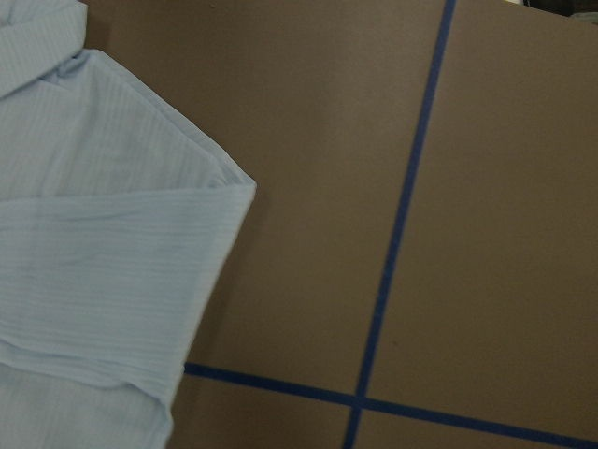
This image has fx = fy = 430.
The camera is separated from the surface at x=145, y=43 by 38.7 centimeters.
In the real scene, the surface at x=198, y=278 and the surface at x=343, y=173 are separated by 15.9 centimeters, point to point.
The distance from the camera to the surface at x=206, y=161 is 38.4 centimeters.
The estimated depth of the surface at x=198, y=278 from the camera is 37.6 centimeters.
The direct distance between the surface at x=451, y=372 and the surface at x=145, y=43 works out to 40.3 centimeters.
